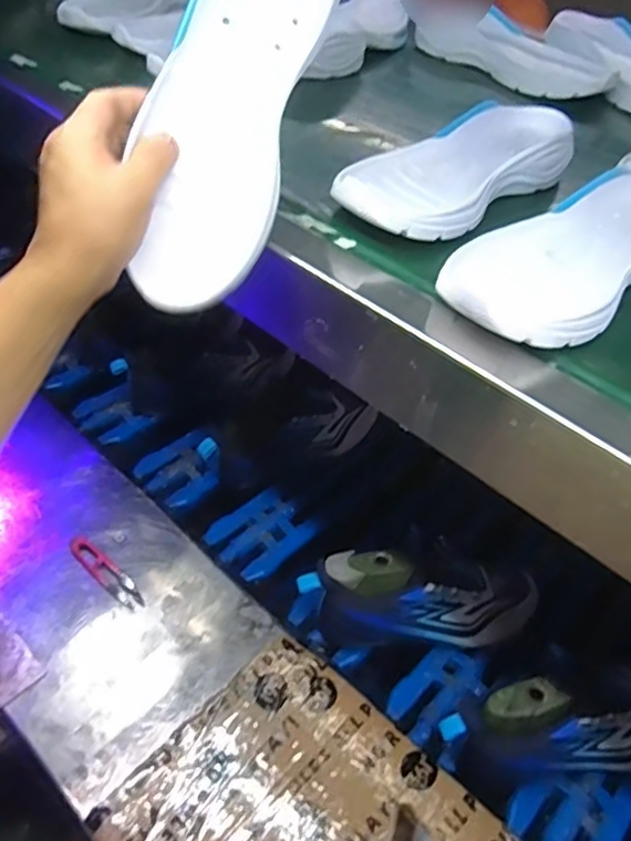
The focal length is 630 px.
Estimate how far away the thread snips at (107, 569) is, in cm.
66.8
